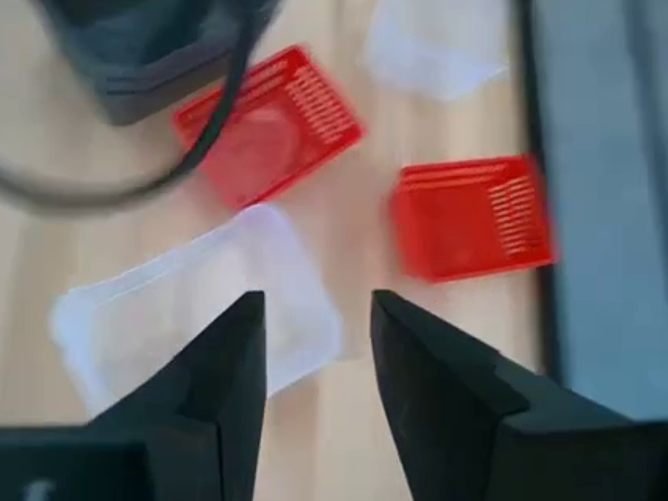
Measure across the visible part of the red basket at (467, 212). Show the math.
Real size ≈ 15.8 cm
Edges: (397, 229), (543, 205)
Apparent size = sqrt((543 - 397)^2 + (229 - 205)^2) = 148 px
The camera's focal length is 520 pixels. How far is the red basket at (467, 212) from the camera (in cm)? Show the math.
Distance = focal length * real size / apparent size = 520 * 15.8 / 148 = 55.5 cm
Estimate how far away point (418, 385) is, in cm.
7.9
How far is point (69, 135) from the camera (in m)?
0.495
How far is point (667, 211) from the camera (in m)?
1.740
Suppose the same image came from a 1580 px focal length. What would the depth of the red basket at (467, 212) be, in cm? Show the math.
Distance = focal length * real size / apparent size = 1580 * 15.8 / 148 = 168.7 cm
